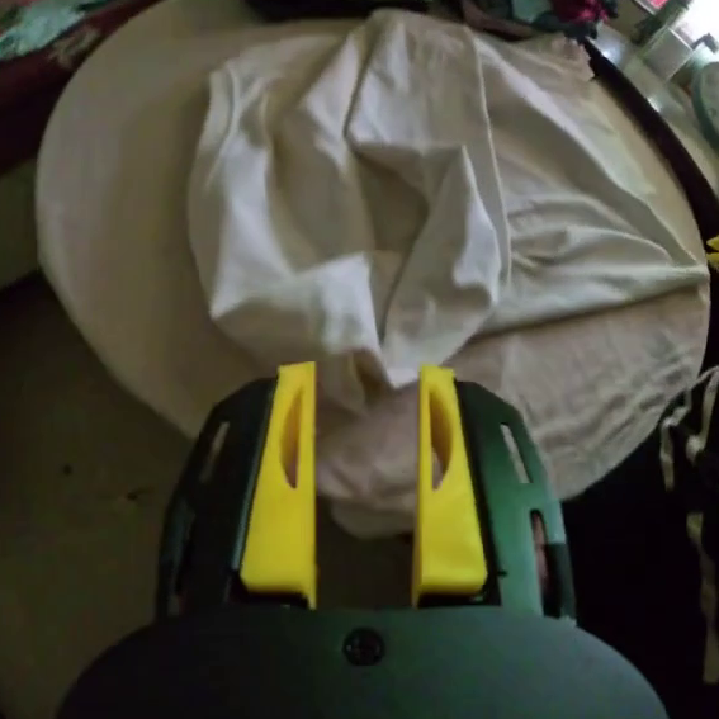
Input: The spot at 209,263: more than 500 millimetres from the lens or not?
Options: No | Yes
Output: No
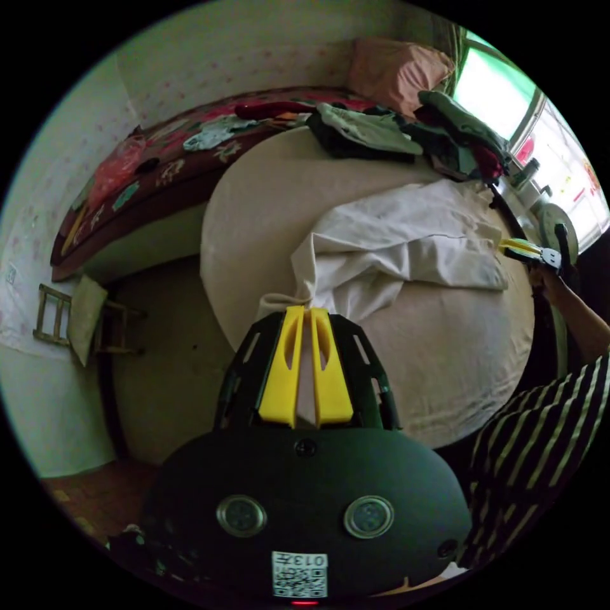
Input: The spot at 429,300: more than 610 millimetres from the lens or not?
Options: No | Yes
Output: No
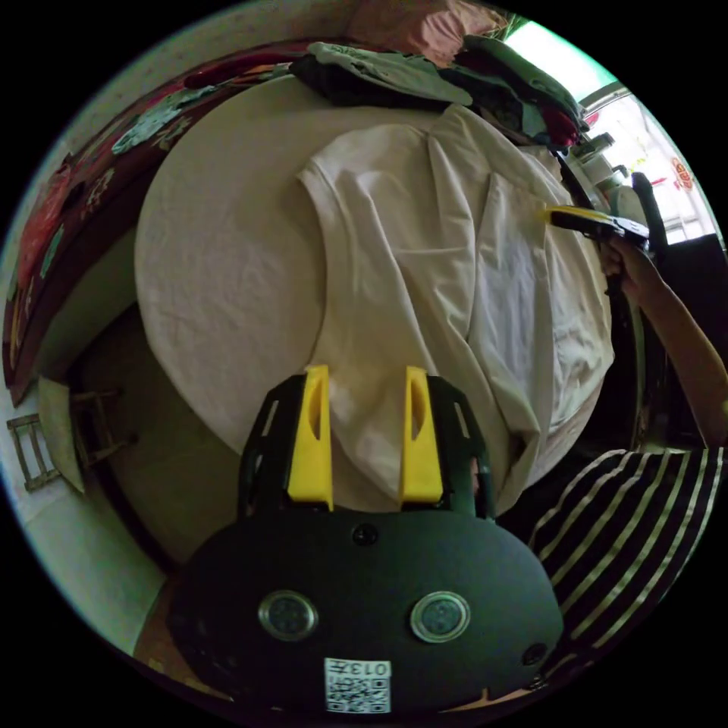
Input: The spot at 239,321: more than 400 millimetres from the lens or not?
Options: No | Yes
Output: No
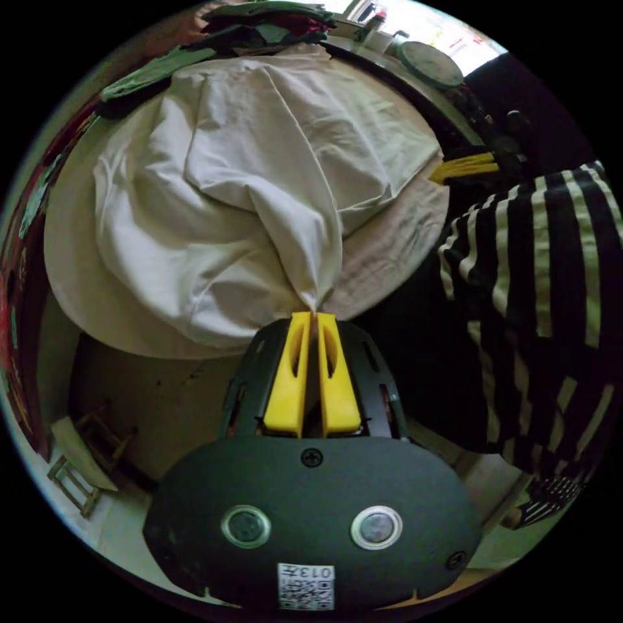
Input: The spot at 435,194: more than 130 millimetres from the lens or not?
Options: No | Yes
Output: Yes
